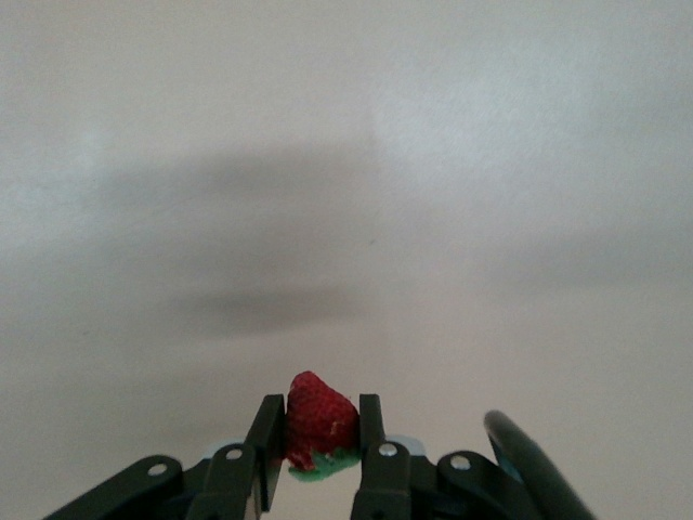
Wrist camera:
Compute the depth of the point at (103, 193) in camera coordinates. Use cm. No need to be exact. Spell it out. Thirty-one centimetres.
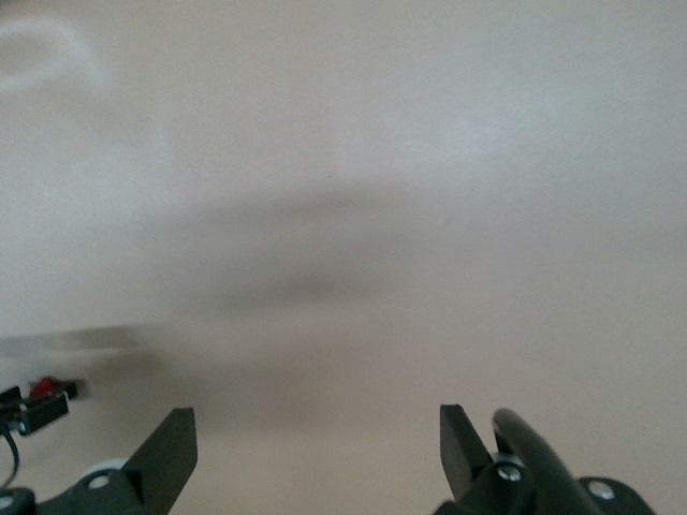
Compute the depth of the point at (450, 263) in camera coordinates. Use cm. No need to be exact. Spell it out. Fifty centimetres.
